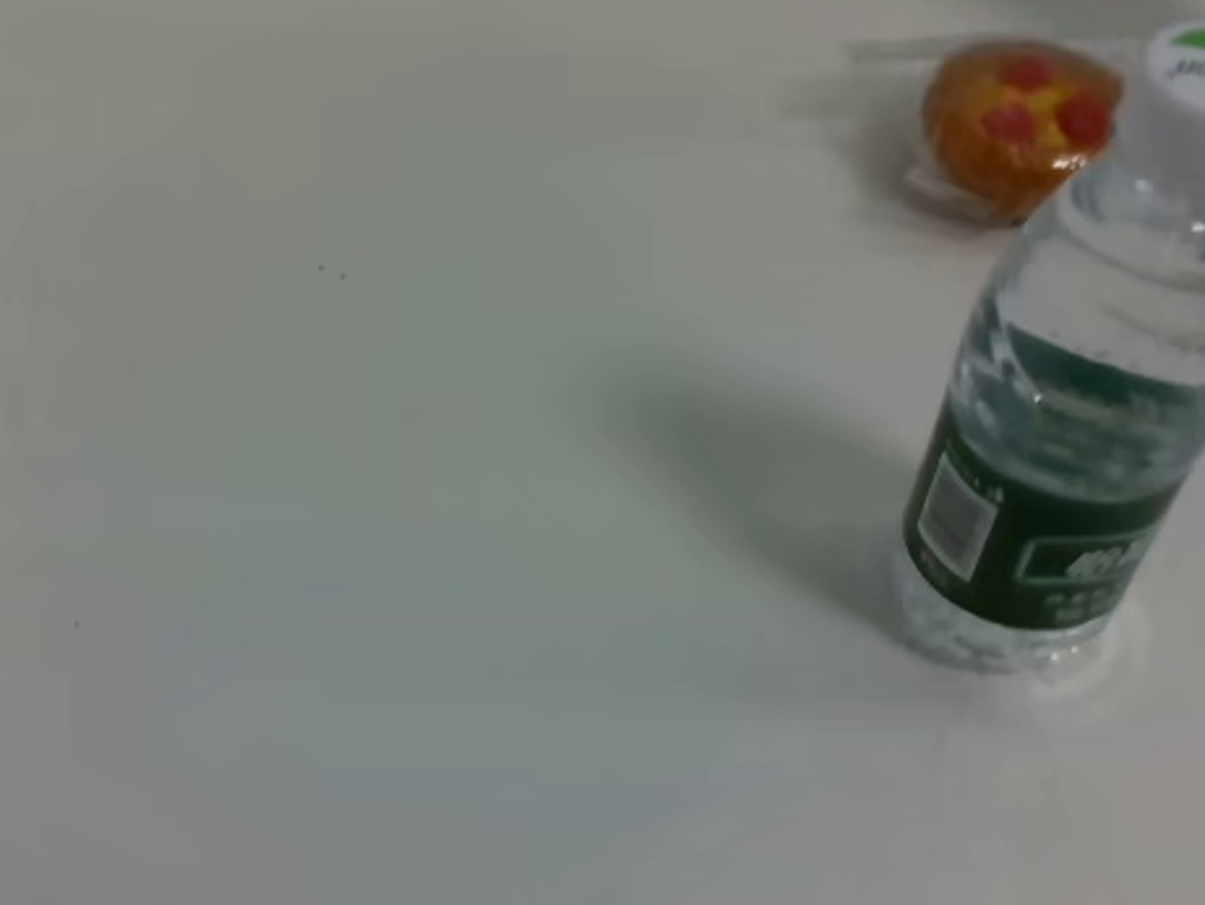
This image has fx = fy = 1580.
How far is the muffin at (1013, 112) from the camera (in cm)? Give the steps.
Physical span ≈ 6.3 cm
Edge pixels: (945, 181), (1074, 52)
Span in pixels = √((1074 - 945)² + (181 - 52)²) = 182 px
Distance from the camera = focal length × physical span / span in pixels = 1580 × 6.3 / 182 = 54.7 cm
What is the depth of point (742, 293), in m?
0.516
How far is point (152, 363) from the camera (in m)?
0.493
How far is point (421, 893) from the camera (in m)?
0.385
